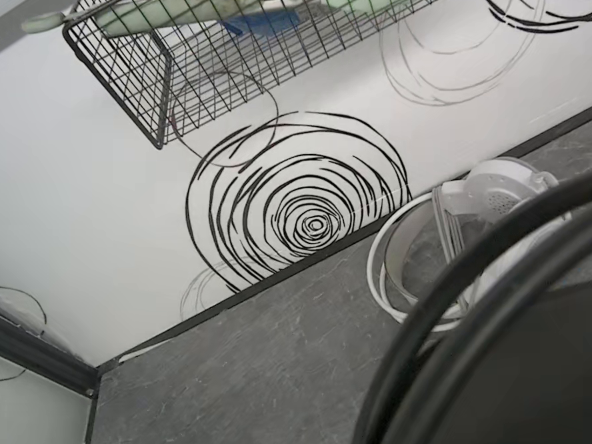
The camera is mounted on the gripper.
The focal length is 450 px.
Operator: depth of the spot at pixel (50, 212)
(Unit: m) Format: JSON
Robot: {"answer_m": 0.608}
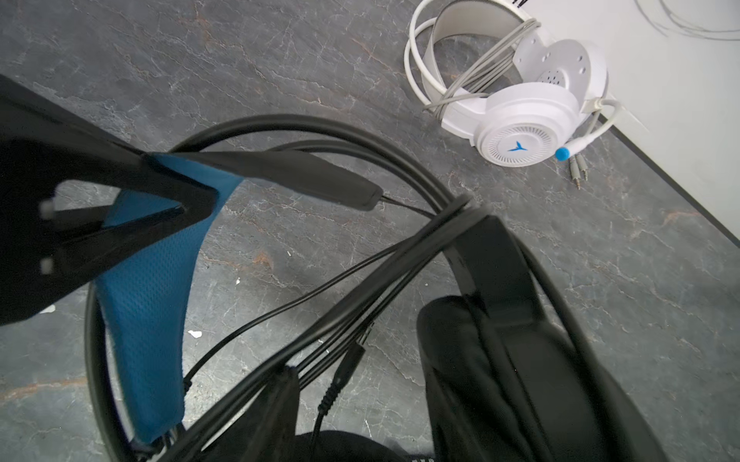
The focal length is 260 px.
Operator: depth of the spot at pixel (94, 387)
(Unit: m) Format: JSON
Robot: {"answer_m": 0.113}
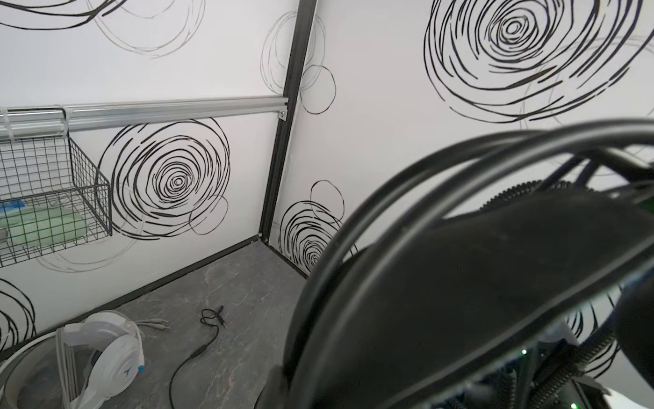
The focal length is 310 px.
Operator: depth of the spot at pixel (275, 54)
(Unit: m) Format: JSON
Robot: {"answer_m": 0.766}
